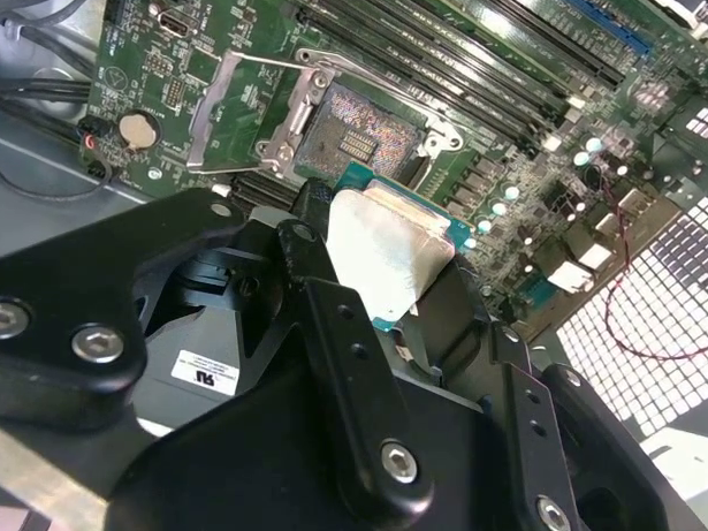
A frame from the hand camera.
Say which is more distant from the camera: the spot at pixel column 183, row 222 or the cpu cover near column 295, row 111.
The cpu cover near column 295, row 111.
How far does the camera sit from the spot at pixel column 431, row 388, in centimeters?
9.1 cm.
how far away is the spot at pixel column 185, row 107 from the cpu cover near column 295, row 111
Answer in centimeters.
6.2 cm.
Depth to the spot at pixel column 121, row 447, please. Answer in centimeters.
5.8 cm.
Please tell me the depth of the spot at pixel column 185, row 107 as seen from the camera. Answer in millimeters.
251 mm.
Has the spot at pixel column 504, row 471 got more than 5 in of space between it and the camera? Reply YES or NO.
NO.
